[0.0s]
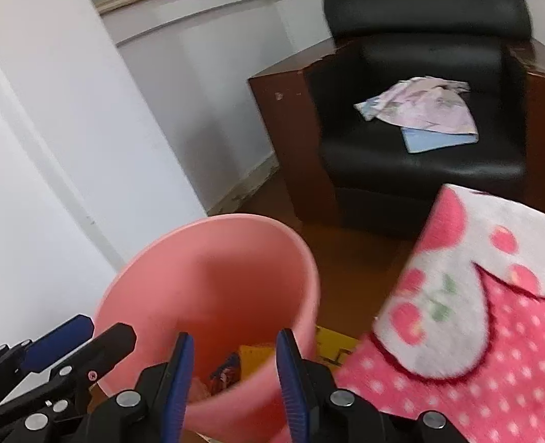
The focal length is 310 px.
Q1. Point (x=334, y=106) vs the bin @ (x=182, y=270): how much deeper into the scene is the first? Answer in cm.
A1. 49.9

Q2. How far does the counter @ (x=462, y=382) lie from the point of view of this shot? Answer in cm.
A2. 16.2

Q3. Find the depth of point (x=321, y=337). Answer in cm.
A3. 44.4

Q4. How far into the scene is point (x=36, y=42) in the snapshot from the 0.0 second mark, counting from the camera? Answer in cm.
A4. 47.2

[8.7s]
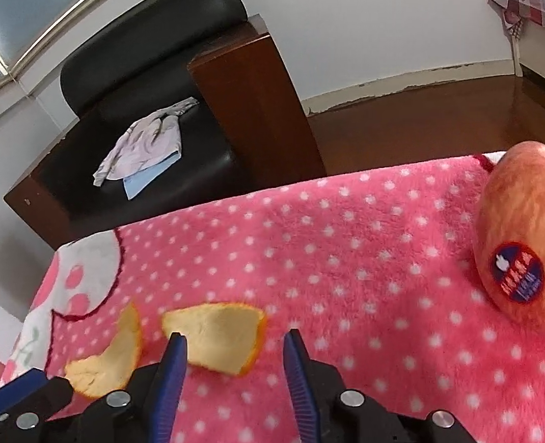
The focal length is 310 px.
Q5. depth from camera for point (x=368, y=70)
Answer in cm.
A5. 126.8

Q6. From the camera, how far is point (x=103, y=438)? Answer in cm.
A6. 5.0

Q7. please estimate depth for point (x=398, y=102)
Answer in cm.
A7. 125.7

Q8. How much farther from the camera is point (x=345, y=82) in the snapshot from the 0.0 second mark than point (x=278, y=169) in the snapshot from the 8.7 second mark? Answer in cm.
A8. 16.7

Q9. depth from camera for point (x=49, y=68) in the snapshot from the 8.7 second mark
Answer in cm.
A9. 108.8

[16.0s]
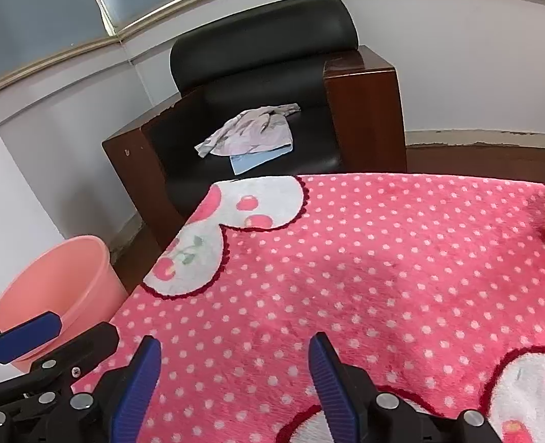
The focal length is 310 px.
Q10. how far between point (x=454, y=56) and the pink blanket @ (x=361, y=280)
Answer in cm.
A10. 143.6

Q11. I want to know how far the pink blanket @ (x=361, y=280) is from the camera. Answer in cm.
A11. 25.0

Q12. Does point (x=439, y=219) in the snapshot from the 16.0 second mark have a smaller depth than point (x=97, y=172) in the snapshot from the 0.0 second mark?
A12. yes

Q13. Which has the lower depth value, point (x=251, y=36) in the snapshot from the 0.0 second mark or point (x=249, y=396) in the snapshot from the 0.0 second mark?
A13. point (x=249, y=396) in the snapshot from the 0.0 second mark

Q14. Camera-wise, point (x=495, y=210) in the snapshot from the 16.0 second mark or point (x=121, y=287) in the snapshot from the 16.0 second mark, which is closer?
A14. point (x=495, y=210) in the snapshot from the 16.0 second mark

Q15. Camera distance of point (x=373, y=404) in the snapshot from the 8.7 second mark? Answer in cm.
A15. 7.1

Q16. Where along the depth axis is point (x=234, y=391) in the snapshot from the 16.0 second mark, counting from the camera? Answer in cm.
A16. 19.4

